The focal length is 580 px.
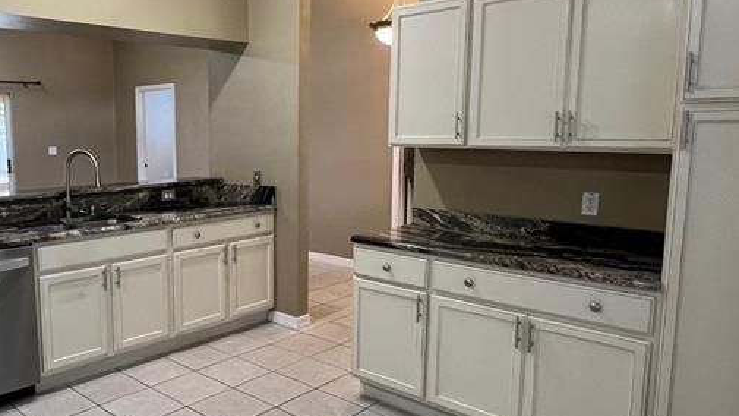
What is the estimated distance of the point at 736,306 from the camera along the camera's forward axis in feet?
7.60

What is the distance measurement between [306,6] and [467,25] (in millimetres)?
1534

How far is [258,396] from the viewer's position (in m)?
3.11

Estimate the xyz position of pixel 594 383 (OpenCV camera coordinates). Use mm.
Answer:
(824, 684, 2577)

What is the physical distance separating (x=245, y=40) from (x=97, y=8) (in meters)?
1.19

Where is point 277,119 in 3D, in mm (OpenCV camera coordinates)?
(-704, -641, 4144)

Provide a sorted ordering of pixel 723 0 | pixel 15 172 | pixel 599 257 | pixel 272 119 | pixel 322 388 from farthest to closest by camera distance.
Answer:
pixel 15 172
pixel 272 119
pixel 322 388
pixel 599 257
pixel 723 0

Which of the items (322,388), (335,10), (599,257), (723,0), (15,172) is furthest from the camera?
(15,172)

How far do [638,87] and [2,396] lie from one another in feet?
10.7

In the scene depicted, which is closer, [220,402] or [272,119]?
[220,402]

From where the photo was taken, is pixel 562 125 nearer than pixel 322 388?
Yes

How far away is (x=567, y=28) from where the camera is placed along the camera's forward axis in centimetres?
273

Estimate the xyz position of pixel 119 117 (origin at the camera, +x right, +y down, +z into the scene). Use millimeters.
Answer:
(-3747, -1348, 8005)

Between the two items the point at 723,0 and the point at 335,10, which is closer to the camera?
the point at 723,0

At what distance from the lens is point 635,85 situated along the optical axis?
2.64m

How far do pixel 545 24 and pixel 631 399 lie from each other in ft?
5.12

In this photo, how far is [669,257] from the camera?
2406 mm

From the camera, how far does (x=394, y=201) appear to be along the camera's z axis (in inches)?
222

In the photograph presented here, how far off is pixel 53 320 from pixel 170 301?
78 cm

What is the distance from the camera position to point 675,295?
2.40 meters

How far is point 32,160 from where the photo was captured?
7105 millimetres

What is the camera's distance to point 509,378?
2.73 metres

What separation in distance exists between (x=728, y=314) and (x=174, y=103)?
6561mm
